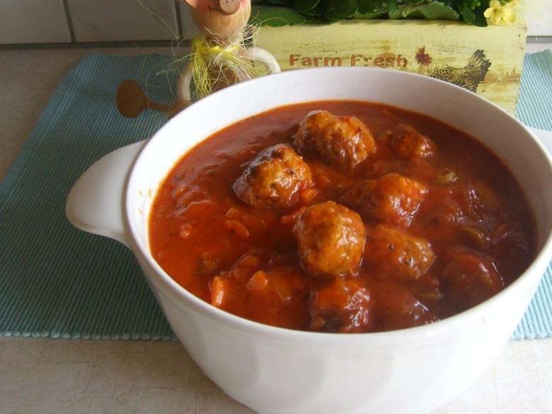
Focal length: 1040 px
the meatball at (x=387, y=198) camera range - 0.560 m.
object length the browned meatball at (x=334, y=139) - 0.046 m.
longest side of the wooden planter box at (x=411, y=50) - 0.182 m.
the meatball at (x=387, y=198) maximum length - 0.043 m.
